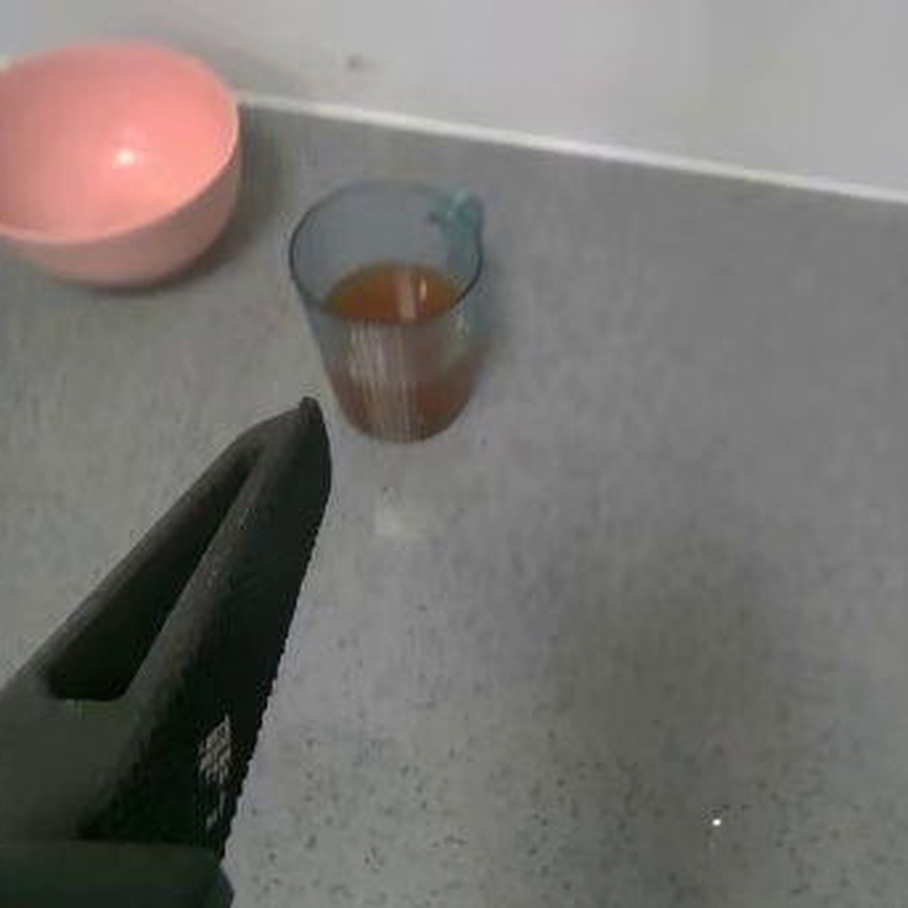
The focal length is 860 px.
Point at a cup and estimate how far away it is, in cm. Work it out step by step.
Location: (382, 255)
Opposite edges: (385, 183), (391, 440)
Size in the image = √((391 − 385)² + (440 − 183)²) = 257 px
True size ≈ 12.5 cm
Distance from the camera = focal length × true size ÷ size in the image = 860 × 12.5 ÷ 257 = 41.8 cm
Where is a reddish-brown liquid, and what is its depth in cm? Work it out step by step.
Location: (406, 366)
Opposite edges: (395, 264), (410, 441)
Size in the image = √((410 − 395)² + (441 − 264)²) = 178 px
True size ≈ 8.9 cm
Distance from the camera = focal length × true size ÷ size in the image = 860 × 8.9 ÷ 178 = 43.0 cm
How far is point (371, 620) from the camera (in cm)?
40.8
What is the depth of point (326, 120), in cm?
56.8
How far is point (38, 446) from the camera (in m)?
0.434
